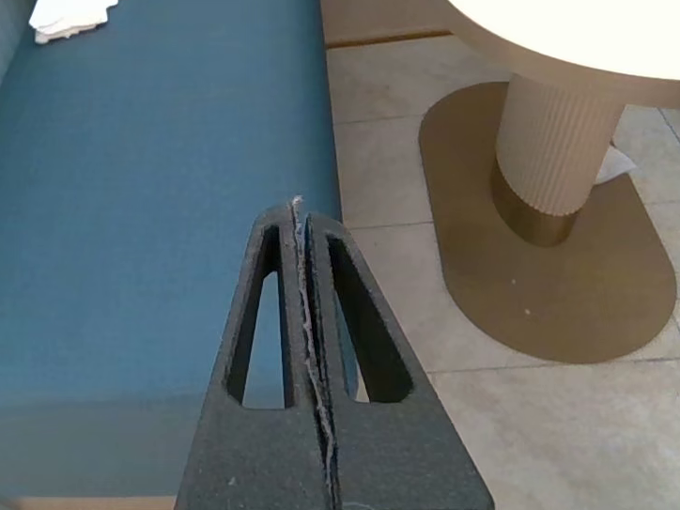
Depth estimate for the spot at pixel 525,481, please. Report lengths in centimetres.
108.3 centimeters
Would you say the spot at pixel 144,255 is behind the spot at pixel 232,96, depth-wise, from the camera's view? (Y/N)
N
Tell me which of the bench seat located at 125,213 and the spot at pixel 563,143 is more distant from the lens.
the spot at pixel 563,143
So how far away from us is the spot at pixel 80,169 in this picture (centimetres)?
77.9 centimeters
